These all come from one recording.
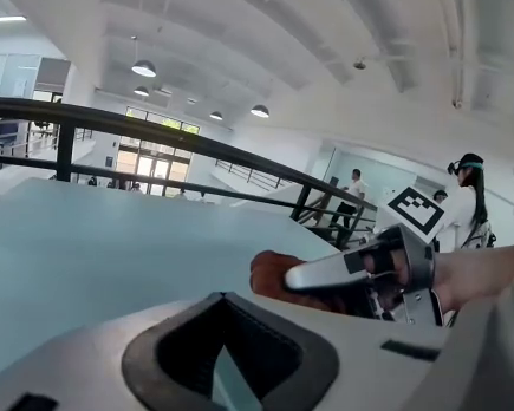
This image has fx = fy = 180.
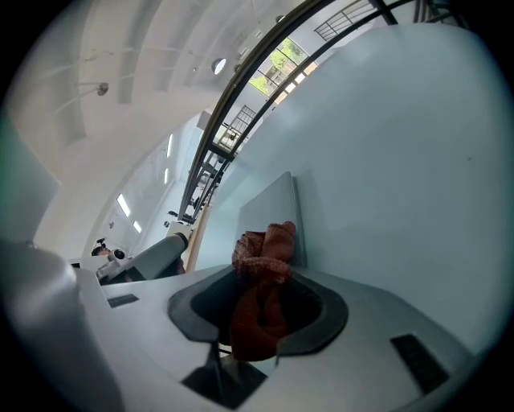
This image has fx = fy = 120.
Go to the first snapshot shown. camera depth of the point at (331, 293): 0.16 metres.
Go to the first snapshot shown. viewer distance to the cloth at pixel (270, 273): 0.18 metres.
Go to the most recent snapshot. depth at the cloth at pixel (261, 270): 0.08 metres.
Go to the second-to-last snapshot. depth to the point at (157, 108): 5.14 metres.
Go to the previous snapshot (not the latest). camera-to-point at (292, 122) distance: 4.85 metres.
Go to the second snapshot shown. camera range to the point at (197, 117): 3.69 metres.
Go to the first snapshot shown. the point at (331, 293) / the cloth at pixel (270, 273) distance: 0.06 metres.
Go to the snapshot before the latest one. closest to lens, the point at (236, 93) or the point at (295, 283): The point at (295, 283).
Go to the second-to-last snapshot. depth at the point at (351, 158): 5.32 metres.
